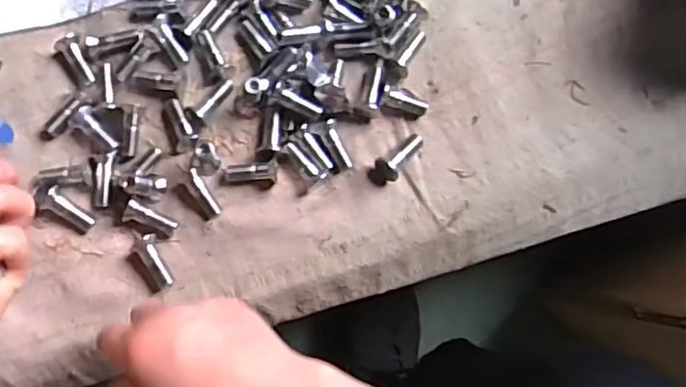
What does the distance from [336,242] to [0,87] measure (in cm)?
25.3

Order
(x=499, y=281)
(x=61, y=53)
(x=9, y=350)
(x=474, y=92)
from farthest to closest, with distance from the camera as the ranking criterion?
(x=499, y=281) > (x=474, y=92) > (x=61, y=53) > (x=9, y=350)

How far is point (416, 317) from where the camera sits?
0.721m

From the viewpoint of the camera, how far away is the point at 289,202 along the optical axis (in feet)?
1.425

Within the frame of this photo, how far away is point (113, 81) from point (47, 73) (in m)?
0.049

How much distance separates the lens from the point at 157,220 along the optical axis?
41.0 centimetres

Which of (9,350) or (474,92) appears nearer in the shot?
(9,350)

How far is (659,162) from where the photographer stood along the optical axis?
1.617 ft

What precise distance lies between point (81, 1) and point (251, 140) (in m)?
0.156

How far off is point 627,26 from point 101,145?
39.1cm

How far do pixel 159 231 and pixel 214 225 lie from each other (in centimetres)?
3.6

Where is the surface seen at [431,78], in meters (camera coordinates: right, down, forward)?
(0.062, -0.082, 0.469)

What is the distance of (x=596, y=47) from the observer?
49.6cm

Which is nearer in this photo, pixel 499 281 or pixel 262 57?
pixel 262 57

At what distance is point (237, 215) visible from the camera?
423 mm

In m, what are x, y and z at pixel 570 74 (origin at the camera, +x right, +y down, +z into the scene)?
(0.163, -0.086, 0.489)

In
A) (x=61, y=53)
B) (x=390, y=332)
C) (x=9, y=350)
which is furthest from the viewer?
(x=390, y=332)

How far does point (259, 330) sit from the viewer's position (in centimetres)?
33.1

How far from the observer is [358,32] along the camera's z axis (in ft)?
1.470

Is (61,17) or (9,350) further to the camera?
(61,17)

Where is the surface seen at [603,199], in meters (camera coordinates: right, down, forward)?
(0.189, 0.005, 0.492)

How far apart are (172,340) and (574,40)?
0.365m

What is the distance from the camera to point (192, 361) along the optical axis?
0.977 feet
